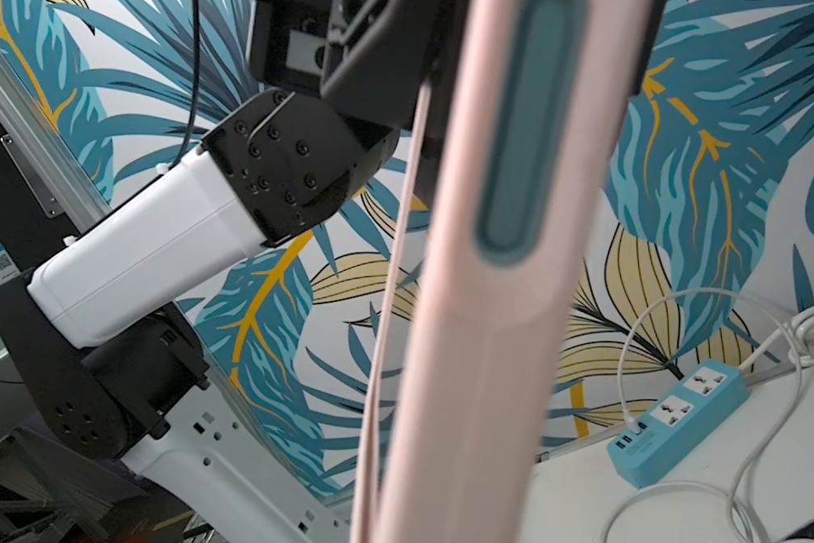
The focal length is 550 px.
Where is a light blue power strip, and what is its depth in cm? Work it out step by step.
Position in the image: (694, 408)
Edges: (620, 474), (739, 370)
Size in pixels = √((739 − 620)² + (474 − 370)²) = 158 px
Real size ≈ 16.5 cm
Distance from the camera = focal length × real size ÷ size in pixels = 550 × 16.5 ÷ 158 = 57.4 cm
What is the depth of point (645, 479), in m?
0.560
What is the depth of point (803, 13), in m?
0.523
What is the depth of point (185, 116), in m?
0.637
